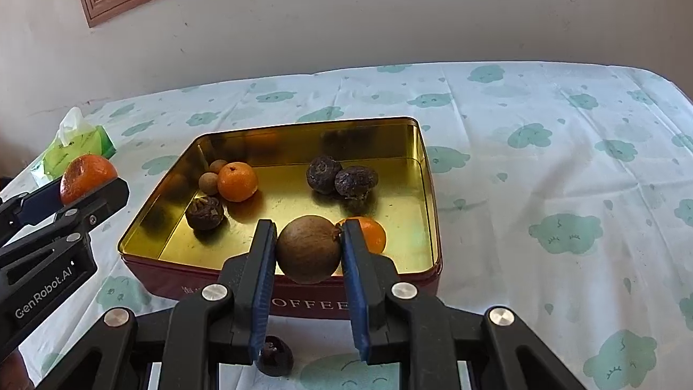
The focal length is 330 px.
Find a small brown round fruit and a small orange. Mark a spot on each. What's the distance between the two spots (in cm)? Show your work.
Small brown round fruit: at (307, 244), depth ≈ 11.1 cm
Small orange: at (236, 179), depth ≈ 31.4 cm
Offset in the image plane ≈ 6.9 cm
Depth offset = 31.4 - 11.1 = 20.3 cm
Distance = √(offset in the image plane² + depth offset²) = √(6.9² + 20.3²) = 21.4 cm
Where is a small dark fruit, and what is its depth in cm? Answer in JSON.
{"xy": [275, 360], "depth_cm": 16.5}
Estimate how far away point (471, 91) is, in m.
0.427
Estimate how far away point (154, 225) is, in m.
0.275
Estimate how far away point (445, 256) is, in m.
0.222
